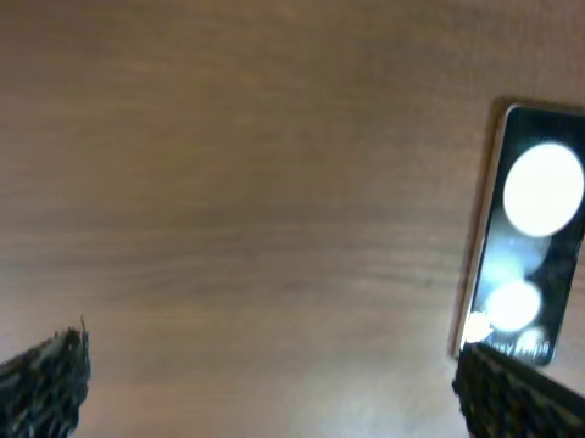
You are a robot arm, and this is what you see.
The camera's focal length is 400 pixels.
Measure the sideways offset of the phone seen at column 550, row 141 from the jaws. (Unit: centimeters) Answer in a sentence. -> The side offset from the fingertips to the phone seen at column 550, row 141 works out to 15.8 centimeters right.
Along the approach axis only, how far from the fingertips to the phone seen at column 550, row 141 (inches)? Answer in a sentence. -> Counting only the direction the gripper points, the phone seen at column 550, row 141 is ahead of the jaw tips by 6.2 inches.
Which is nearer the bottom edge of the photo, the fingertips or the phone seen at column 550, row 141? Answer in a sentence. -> The fingertips are closer to the bottom edge than the phone seen at column 550, row 141.
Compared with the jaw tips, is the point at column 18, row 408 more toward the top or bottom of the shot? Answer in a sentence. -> The point at column 18, row 408 is nearer the bottom of the shot than the jaw tips.
